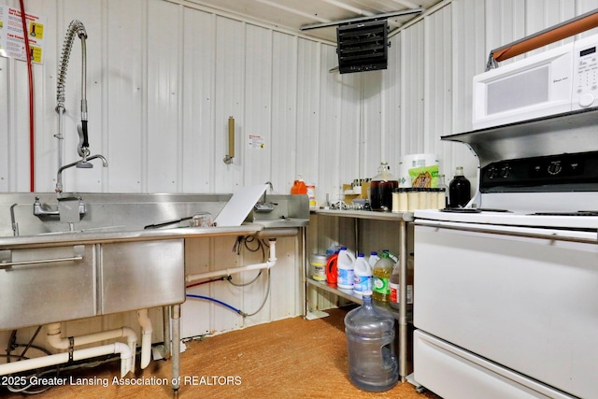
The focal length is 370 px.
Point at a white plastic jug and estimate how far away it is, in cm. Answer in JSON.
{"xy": [345, 268], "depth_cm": 234.1}
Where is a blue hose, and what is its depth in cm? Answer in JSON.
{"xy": [214, 300], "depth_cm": 239.7}
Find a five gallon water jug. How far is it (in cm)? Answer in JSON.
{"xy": [371, 347], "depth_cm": 192.9}
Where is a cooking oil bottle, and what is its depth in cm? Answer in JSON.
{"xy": [382, 277], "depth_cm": 216.9}
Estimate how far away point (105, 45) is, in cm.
211.8
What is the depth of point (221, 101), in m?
2.435
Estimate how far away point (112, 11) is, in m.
2.127
